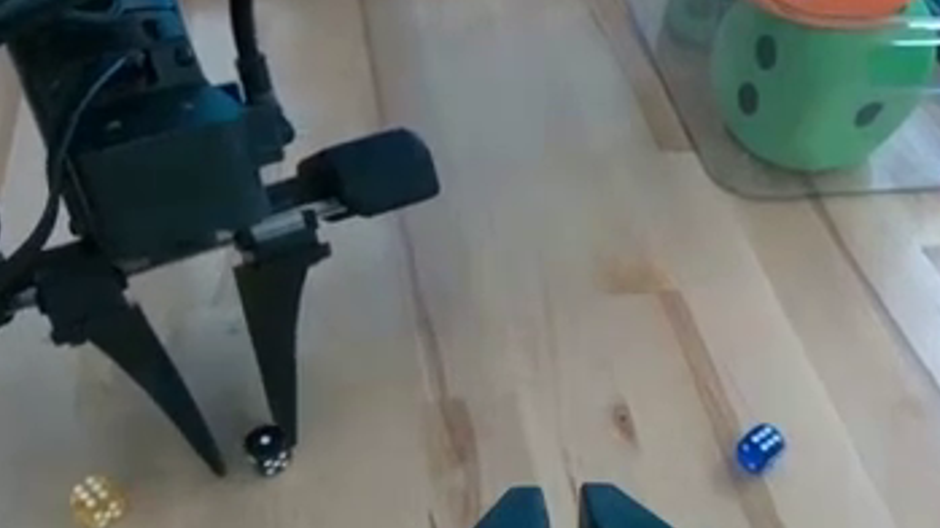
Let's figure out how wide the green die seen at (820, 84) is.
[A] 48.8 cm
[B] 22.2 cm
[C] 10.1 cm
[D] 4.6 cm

C

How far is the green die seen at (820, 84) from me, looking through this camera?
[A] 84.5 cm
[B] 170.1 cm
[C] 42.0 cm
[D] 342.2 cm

C

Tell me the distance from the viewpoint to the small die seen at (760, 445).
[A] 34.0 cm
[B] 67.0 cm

A

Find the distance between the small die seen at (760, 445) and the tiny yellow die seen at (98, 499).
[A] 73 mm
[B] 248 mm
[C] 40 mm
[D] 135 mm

B

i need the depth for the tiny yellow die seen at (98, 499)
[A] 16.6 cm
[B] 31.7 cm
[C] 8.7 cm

B

